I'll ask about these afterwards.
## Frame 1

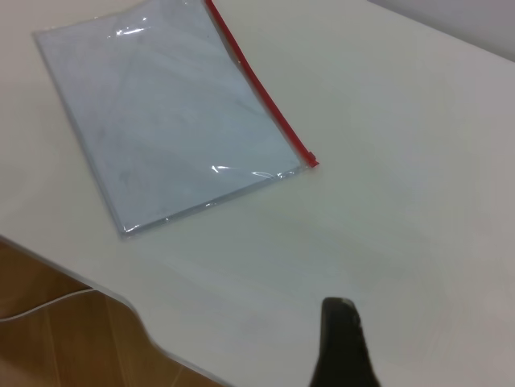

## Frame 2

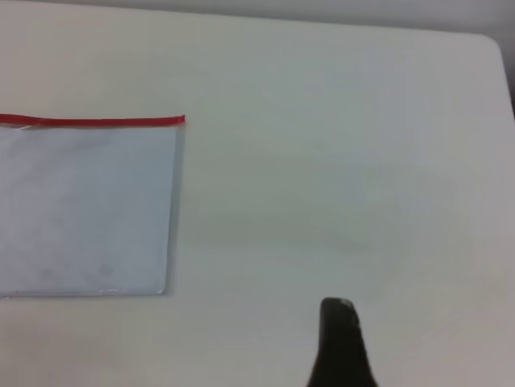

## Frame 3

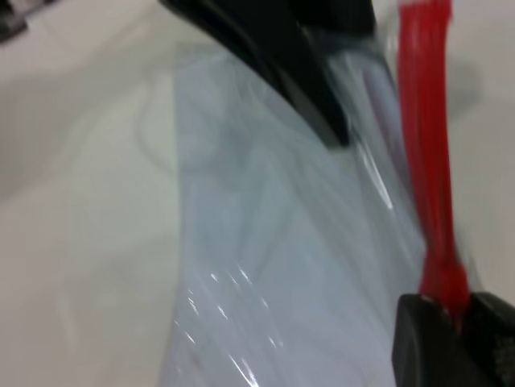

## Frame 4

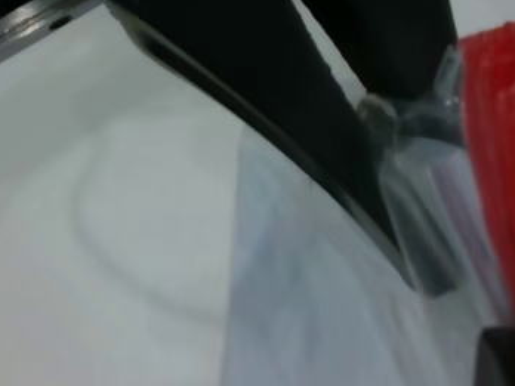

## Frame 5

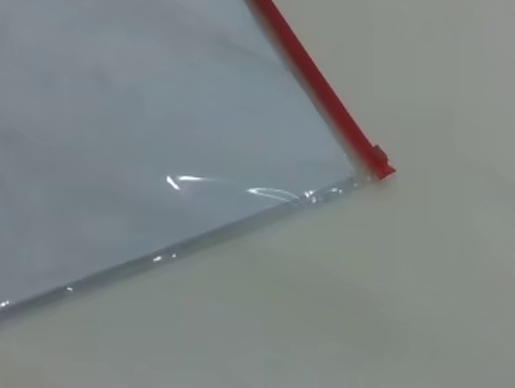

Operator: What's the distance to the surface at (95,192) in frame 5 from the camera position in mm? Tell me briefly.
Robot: It's about 546 mm away.
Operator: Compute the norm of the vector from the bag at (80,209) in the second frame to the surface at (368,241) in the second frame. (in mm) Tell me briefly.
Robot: My estimate is 332 mm.
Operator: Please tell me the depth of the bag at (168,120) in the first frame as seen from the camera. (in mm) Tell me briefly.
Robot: It's about 581 mm away.
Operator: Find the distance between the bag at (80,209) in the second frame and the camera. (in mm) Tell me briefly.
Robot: It's roughly 576 mm from the lens.
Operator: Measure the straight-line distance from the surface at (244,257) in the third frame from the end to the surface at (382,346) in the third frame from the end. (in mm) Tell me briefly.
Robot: They're about 96 mm apart.
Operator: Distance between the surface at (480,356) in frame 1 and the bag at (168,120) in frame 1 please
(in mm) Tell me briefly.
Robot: approx 417 mm
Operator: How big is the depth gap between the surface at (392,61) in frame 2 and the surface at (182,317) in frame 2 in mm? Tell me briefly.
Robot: 183 mm behind.
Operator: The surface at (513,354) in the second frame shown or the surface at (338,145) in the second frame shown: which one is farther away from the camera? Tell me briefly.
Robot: That's the surface at (338,145) in the second frame shown.
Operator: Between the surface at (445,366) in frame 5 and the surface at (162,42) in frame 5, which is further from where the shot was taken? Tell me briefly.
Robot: The surface at (162,42) in frame 5 is more distant.
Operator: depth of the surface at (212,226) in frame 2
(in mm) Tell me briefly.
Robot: Its depth is about 566 mm.
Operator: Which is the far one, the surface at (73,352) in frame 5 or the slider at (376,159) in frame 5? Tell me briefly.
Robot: The slider at (376,159) in frame 5, I'd say.
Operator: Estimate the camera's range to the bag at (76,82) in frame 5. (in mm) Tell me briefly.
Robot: Approximately 584 mm.
